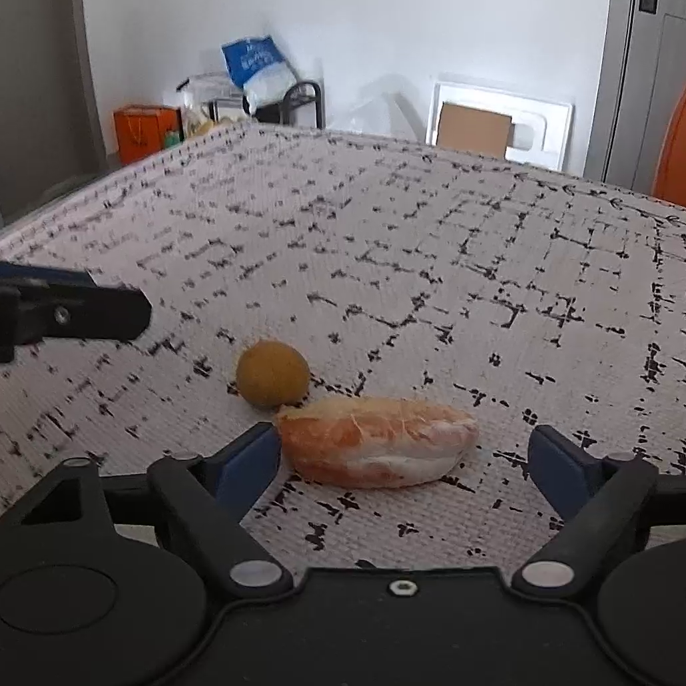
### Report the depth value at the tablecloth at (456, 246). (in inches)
~10.9 inches.

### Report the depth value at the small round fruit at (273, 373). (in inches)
~6.9 inches.

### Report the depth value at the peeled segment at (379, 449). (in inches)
~5.9 inches.

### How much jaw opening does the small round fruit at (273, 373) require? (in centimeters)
~2.8 centimeters.

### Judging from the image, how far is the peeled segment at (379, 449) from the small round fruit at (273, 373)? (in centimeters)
~5.1 centimeters.

